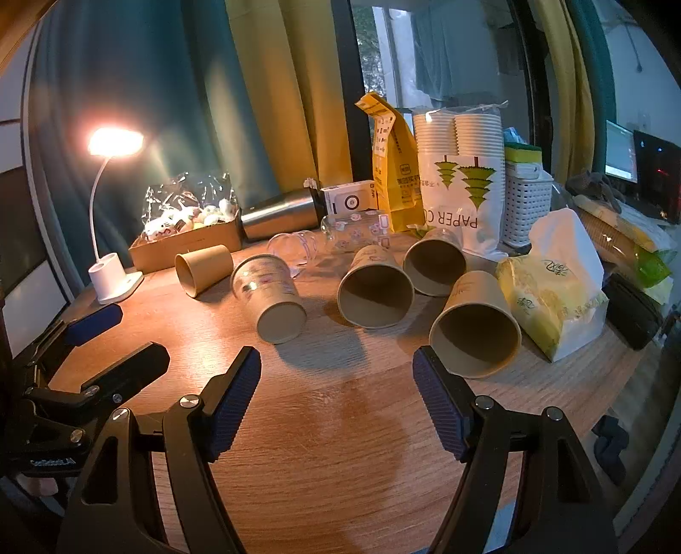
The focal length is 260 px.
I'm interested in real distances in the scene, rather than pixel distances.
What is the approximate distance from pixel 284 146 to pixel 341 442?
0.531 m

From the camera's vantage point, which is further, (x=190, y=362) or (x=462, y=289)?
(x=190, y=362)

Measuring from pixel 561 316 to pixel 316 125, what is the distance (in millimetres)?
540

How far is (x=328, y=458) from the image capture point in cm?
15.6

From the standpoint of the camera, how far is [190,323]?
314mm

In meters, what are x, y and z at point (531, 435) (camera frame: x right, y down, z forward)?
(0.064, 0.050, 0.057)

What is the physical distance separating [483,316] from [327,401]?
0.179 meters

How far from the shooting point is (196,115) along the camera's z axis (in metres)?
0.454

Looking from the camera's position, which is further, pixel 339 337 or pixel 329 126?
pixel 329 126

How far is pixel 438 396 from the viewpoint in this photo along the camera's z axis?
86mm

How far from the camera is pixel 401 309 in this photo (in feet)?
0.895

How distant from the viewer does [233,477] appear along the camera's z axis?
0.142m

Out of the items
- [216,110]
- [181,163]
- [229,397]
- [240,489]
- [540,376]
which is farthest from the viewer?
[181,163]

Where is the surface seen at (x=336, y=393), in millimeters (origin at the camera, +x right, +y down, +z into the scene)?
(-1, 94, 208)

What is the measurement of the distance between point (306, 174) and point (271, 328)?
0.418 m

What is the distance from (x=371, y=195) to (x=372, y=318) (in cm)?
38.4

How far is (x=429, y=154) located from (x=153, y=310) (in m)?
0.518

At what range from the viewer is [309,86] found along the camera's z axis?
43.0cm

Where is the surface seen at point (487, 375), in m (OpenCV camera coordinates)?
(0.128, 0.080, 0.189)

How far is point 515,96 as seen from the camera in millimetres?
1038

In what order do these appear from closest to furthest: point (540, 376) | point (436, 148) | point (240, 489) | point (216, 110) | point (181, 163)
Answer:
point (240, 489)
point (540, 376)
point (436, 148)
point (216, 110)
point (181, 163)

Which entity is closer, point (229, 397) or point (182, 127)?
point (229, 397)

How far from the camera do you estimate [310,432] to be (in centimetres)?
17.7
